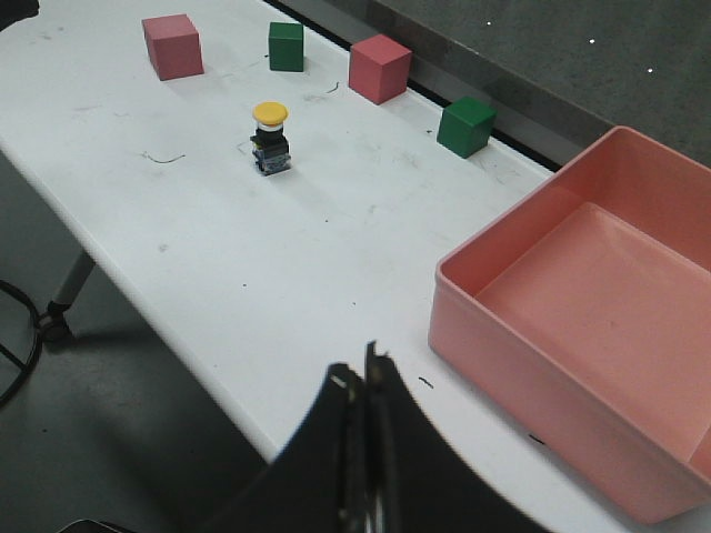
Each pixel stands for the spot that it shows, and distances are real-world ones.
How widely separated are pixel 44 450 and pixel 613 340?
110.8cm

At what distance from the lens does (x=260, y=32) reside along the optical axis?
2.792ft

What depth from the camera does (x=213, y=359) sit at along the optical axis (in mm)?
473

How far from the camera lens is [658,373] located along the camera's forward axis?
497mm

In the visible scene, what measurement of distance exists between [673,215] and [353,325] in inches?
14.11

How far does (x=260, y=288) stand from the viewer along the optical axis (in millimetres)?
527

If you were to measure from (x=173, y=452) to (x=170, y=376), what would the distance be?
177 mm

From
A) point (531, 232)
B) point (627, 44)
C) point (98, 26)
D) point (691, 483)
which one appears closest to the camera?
point (691, 483)

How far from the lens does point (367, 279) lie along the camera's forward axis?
0.547 meters

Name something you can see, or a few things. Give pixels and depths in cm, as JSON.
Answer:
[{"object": "button", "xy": [269, 139], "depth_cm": 60.2}, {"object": "pink bin", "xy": [589, 321], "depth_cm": 52.6}]

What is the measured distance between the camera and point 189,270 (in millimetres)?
533

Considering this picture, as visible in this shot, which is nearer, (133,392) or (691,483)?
(691,483)

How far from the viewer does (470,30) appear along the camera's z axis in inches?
27.85

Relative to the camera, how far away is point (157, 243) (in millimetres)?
551

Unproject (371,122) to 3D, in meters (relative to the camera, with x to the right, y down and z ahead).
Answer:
(0.026, -0.173, 0.722)

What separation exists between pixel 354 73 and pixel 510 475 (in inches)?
21.23

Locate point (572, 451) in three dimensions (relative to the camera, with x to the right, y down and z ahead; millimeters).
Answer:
(167, 150, 419)

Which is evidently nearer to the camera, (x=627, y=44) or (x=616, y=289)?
(x=616, y=289)
